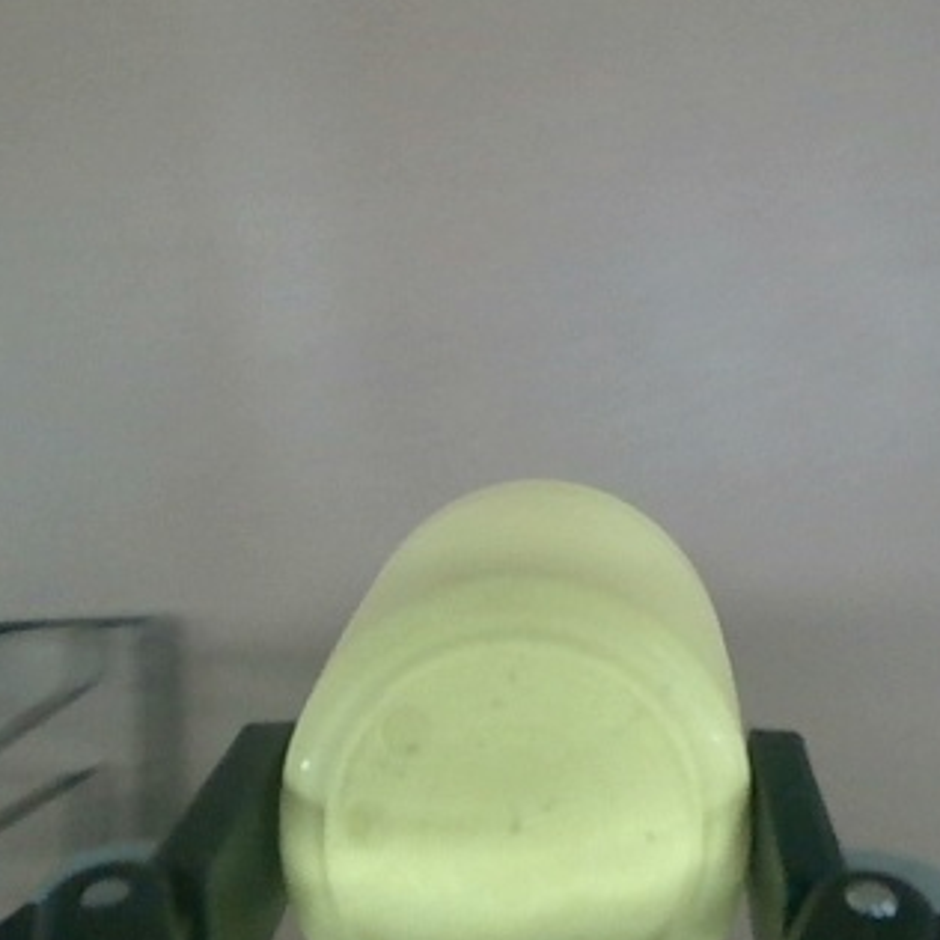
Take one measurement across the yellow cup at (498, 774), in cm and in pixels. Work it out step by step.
True span ≈ 5.4 cm
Edges: (287, 774), (745, 774)
Span in the image = 745 - 287 = 458 px
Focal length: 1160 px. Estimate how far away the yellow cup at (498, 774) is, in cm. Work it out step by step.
Depth = focal length · true span / span in the image = 1160 · 5.4 / 458 = 13.7 cm
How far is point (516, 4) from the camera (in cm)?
43.9
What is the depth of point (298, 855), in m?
0.13
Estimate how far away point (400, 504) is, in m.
0.43
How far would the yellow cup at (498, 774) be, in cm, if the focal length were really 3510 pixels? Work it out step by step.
Depth = focal length · true span / span in the image = 3510 · 5.4 / 458 = 41.4 cm
